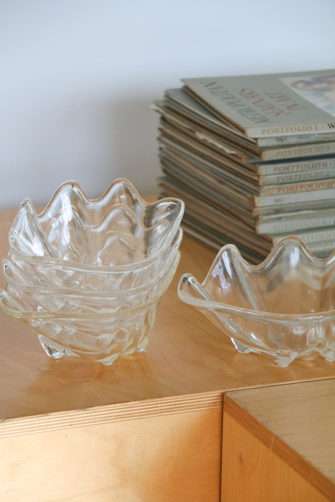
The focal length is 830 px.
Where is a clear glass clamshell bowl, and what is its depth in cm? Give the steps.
Location: (96, 229)
Endpoints: (8, 235), (179, 224)
Span in the image = √((179 - 8)² + (235 - 224)²) = 171 px
Actual span ≈ 13.0 cm
Distance = focal length × actual span / span in the image = 830 × 13.0 / 171 = 63.1 cm
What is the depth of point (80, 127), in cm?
84.6
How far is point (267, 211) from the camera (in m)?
0.662
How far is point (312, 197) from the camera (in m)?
0.672
